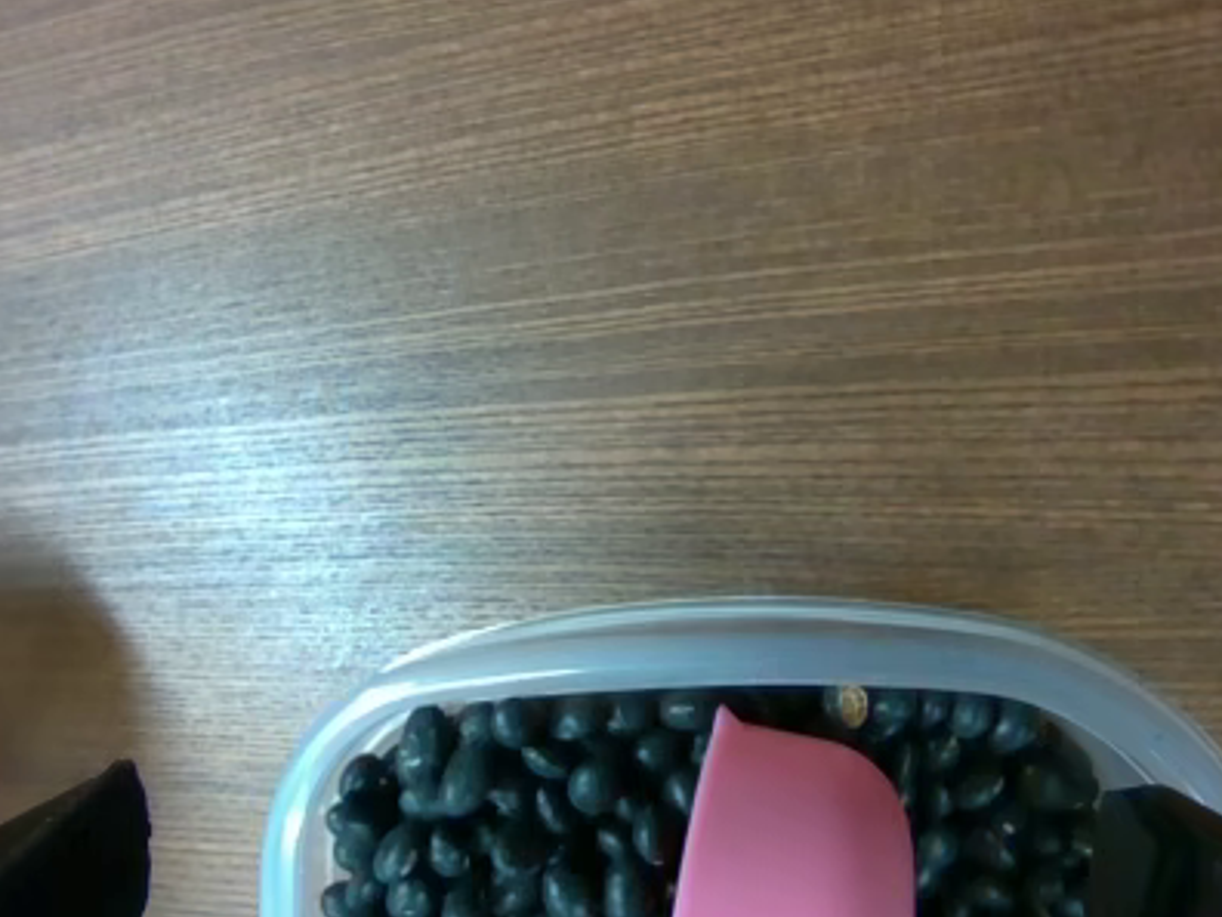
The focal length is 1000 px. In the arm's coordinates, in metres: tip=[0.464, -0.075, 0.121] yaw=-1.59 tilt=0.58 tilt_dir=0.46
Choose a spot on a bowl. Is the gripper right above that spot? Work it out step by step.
Bowl: at (729, 640)
Going straight down, the gripper lands at: (761, 715)
Error right in the image ≈ -0.003 m
Error up in the image ≈ 0.013 m
Image right, in the arm's axes = (cos(yaw), sin(yaw)) = (cos(-1.59), sin(-1.59)) = (-0.019, -1.000)
Image up, in the arm's axes = (-sin(yaw), cos(yaw)) = (1.000, -0.019)
Move = error right × image right + error up × image up = -0.003 × (-0.019, -1.000) + 0.013 × (1.000, -0.019) = (0.013, 0.003) m
Target = tip + move = (0.464, -0.075) + (0.013, 0.003) = (0.477, -0.072) m
Length of the move = √(0.013² + 0.003²) = 0.013 m
Lined up (within 0.02 m)? 0.013 < 0.02, so yes
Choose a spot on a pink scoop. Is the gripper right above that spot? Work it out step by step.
Pink scoop: at (791, 909)
Going straight down, the gripper lands at: (761, 715)
Error right in the image ≈ 0.007 m
Error up in the image ≈ -0.024 m
Image right, in the arm's axes = (cos(yaw), sin(yaw)) = (cos(-1.59), sin(-1.59)) = (-0.019, -1.000)
Image up, in the arm's axes = (-sin(yaw), cos(yaw)) = (1.000, -0.019)
Move = error right × image right + error up × image up = 0.007 × (-0.019, -1.000) + (-0.024) × (1.000, -0.019) = (-0.024, -0.007) m
Target = tip + move = (0.464, -0.075) + (-0.024, -0.007) = (0.440, -0.082) m
Length of the move = √((-0.024)² + (-0.007)²) = 0.025 m
Lined up (within 0.02 m)? 0.025 ≥ 0.02, so no
